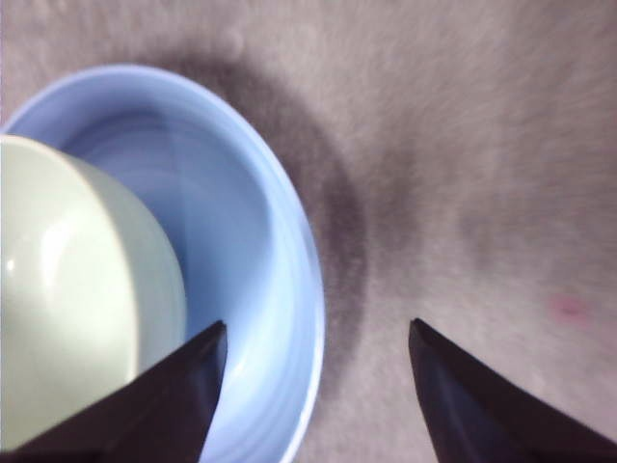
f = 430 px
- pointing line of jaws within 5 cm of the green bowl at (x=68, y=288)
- nope
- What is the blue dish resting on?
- a grey-brown surface
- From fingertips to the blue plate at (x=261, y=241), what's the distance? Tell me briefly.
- 7.5 cm, roughly.
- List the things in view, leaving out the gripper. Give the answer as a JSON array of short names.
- ["blue round dish", "pale green round container", "grey-brown surface"]
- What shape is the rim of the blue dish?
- The rim of the blue dish is round.
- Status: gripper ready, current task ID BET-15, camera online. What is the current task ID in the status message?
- The current task ID is BET-15.
